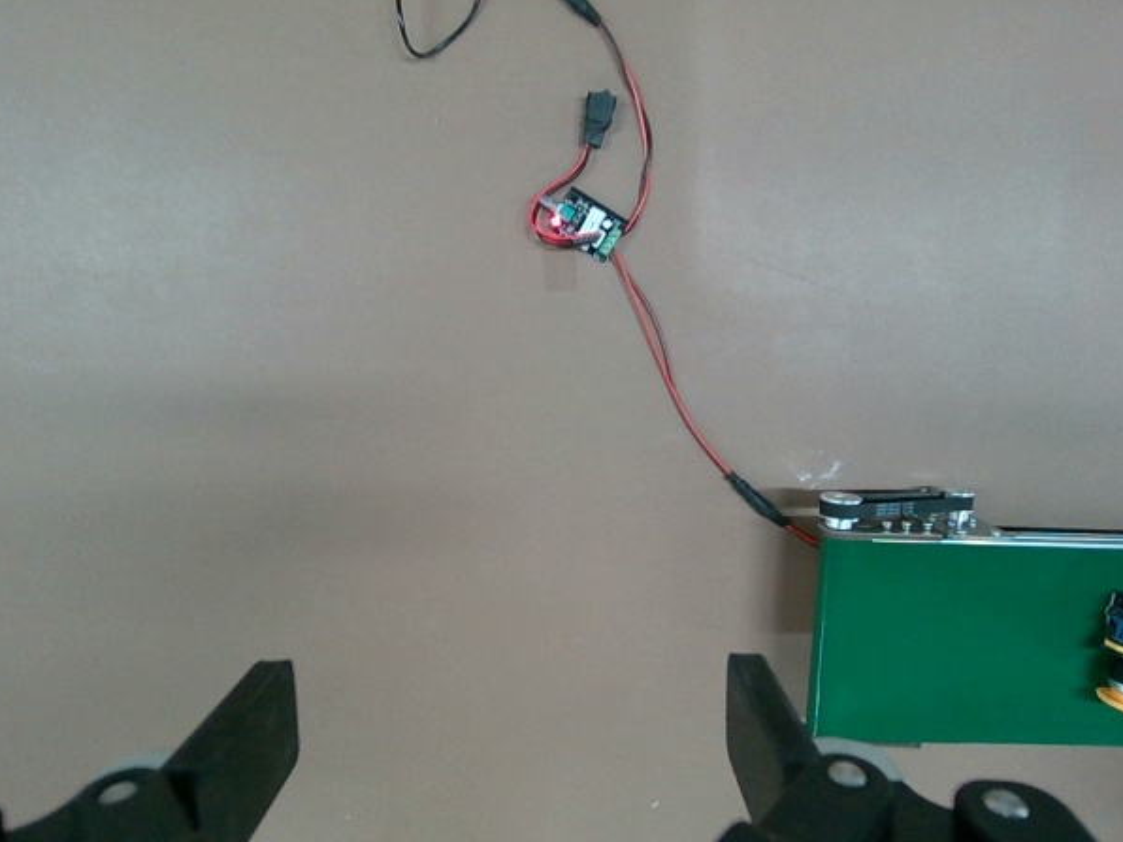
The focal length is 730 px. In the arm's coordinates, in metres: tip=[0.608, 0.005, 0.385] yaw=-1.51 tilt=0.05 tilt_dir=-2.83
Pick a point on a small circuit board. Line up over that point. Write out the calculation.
Small circuit board: at (586, 219)
Where the gripper would land: (542, 412)
Error right in the picture ~ 0.035 m
Error up in the picture ~ 0.141 m
Picture right, in the arm's axes = (cos(yaw), sin(yaw)) = (cos(-1.51), sin(-1.51)) = (0.061, -0.998)
Picture up, in the arm's axes = (-sin(yaw), cos(yaw)) = (0.998, 0.061)
Move = error right * picture right + error up * picture up = 0.035 * (0.061, -0.998) + 0.141 * (0.998, 0.061) = (0.143, -0.026) m
Target = tip + move = (0.608, 0.005) + (0.143, -0.026) = (0.751, -0.021) m
Distance to move = sqrt(0.143**2 + (-0.026)**2) = 0.145 m
Lined up already (within 0.02 m)? 0.145 >= 0.02, so no
